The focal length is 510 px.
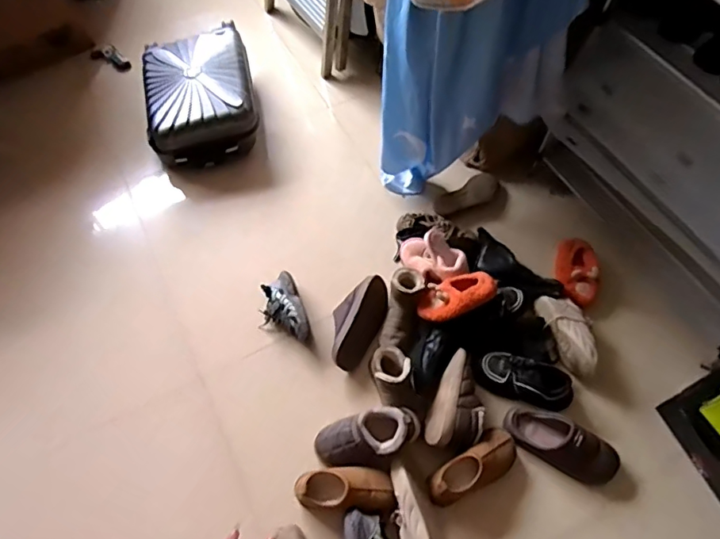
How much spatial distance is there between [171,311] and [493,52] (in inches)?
47.86

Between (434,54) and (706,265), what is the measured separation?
0.86m

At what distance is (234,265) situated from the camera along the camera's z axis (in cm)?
172.4

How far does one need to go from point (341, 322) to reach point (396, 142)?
607 mm

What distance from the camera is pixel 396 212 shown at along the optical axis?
1973 mm

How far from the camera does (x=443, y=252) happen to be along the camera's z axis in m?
1.53

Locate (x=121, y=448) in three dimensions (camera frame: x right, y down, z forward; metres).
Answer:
(-0.702, 0.527, 1.501)

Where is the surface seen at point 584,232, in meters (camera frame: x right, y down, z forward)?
(0.808, -0.133, 1.833)

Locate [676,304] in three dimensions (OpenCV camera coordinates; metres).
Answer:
(1.076, 0.120, 1.731)

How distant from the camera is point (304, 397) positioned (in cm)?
148.0

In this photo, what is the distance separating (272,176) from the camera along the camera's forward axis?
1.82 meters

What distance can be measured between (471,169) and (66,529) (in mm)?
1690

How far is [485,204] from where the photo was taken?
1719mm

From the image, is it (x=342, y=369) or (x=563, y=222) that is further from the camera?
(x=563, y=222)

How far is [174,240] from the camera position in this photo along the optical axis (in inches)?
69.15

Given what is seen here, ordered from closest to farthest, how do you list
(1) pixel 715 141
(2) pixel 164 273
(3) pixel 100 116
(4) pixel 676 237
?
(1) pixel 715 141 → (4) pixel 676 237 → (2) pixel 164 273 → (3) pixel 100 116

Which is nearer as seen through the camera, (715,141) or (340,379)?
(715,141)

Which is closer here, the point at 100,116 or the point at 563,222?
the point at 563,222

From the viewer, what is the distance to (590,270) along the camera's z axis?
156.3cm

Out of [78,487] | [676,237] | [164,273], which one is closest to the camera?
[676,237]

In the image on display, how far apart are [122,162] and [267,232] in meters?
0.90

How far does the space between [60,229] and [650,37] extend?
1750 mm

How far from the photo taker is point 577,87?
1.31 m
